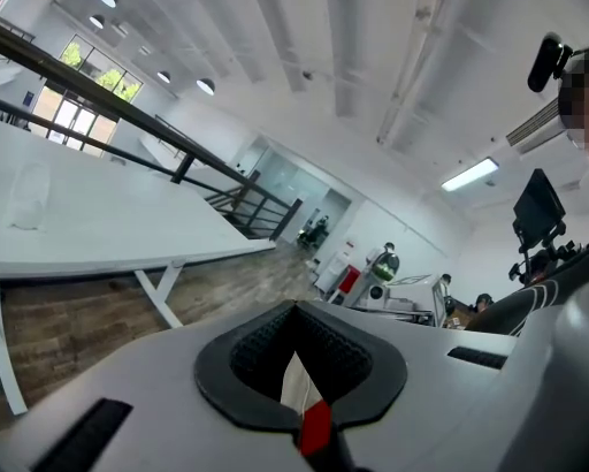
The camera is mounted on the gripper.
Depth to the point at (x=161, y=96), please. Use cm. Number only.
465.9

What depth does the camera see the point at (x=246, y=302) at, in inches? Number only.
74.8

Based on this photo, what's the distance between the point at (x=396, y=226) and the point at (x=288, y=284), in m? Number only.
2.818

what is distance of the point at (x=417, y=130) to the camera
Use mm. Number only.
2738

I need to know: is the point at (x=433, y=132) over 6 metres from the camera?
no

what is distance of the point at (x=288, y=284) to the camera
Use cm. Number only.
306.7

